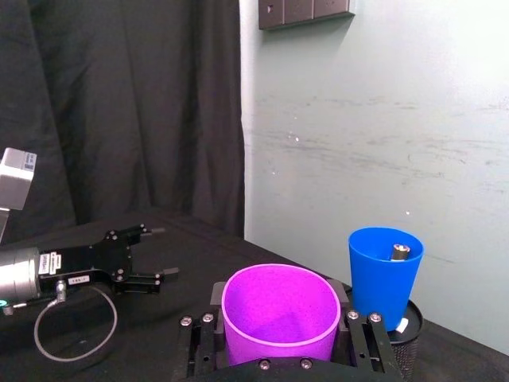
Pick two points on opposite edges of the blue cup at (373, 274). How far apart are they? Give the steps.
Actual size ≈ 5.2 cm
Opposite edges: (351, 267), (412, 286)
Size in the image = √((412 - 351)² + (286 - 267)²) = 64 px
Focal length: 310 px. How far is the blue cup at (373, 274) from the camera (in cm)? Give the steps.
Distance from the camera = focal length · actual size / size in the image = 310 · 5.2 / 64 = 25.2 cm
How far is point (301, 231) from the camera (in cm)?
95.5
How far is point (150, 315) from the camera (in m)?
0.45
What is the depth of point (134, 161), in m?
0.83
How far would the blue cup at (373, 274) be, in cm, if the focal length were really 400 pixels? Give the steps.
Distance from the camera = focal length · actual size / size in the image = 400 · 5.2 / 64 = 32.5 cm
